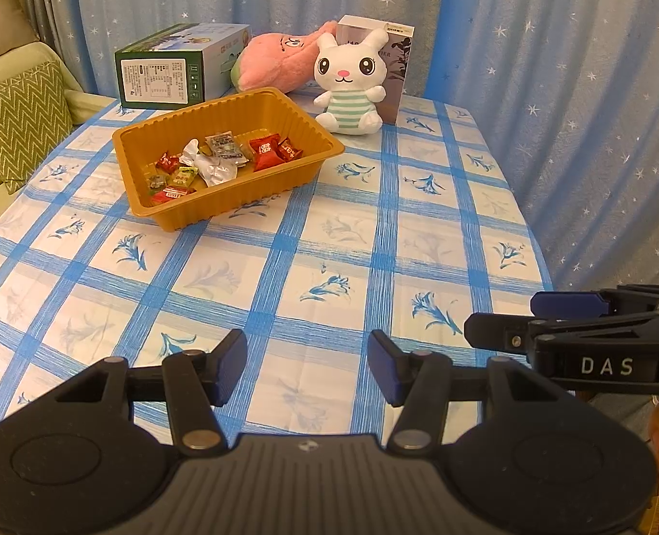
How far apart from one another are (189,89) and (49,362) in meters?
0.528

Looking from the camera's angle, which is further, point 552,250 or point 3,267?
point 552,250

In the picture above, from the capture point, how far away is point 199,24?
68.2cm

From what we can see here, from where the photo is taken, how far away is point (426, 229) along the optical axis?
18.25 inches

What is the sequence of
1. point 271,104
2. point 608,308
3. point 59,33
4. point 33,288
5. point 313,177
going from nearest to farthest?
point 608,308 < point 33,288 < point 313,177 < point 271,104 < point 59,33

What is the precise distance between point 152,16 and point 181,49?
614mm

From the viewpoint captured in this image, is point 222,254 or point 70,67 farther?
point 70,67

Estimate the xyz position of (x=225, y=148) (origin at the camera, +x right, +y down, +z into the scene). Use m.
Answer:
(-0.150, -0.173, 0.488)

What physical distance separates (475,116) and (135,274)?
0.808 meters

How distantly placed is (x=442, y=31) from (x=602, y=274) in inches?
33.84

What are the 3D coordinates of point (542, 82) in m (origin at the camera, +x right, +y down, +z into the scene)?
(0.498, -0.414, 0.638)

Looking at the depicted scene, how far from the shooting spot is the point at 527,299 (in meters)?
0.403

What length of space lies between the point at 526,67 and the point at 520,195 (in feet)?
1.129

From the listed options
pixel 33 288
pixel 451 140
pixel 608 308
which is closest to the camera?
pixel 608 308

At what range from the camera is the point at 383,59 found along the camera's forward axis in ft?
1.823

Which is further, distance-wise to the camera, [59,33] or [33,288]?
[59,33]

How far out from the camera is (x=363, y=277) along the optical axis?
40.2cm

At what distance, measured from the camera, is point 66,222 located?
1.302ft

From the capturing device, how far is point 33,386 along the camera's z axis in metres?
0.255

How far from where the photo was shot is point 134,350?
1.008 feet

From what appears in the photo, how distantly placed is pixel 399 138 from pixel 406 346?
0.411m

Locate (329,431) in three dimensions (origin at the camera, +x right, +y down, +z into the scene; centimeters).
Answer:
(0.2, 14.1, 28.8)

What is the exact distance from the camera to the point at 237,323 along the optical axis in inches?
13.59
